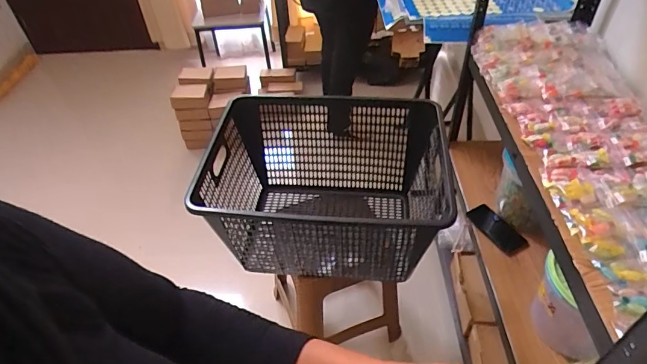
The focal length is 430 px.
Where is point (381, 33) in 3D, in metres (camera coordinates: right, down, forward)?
(0.321, -0.827, 2.375)

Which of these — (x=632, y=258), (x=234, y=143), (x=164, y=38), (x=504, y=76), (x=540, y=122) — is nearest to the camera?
(x=632, y=258)

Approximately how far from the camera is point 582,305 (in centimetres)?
89.7

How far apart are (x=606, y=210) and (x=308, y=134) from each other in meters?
0.731

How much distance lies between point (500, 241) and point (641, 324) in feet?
2.097

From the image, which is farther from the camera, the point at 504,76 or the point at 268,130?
the point at 268,130

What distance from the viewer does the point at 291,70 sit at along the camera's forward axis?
7.867ft

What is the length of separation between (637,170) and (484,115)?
3.798ft

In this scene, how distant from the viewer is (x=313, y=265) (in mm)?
1038

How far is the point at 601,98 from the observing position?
3.061ft

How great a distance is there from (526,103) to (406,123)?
0.298m

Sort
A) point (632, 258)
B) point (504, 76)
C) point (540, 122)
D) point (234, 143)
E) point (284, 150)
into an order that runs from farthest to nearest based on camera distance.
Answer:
point (284, 150), point (234, 143), point (504, 76), point (540, 122), point (632, 258)

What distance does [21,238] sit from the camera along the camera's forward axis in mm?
236

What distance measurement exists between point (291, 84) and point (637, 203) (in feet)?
5.857

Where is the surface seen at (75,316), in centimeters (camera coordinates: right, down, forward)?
(-14.0, 7.5, 23.9)

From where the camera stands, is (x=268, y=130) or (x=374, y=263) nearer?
(x=374, y=263)

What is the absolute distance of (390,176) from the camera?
1.248 meters

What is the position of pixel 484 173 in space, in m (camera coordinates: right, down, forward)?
(0.503, -0.027, 1.336)

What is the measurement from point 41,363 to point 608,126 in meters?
1.004

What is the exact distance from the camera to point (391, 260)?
0.969 meters

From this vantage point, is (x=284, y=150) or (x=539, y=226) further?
(x=284, y=150)

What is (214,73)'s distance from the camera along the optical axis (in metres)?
2.004

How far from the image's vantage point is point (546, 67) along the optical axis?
1008mm
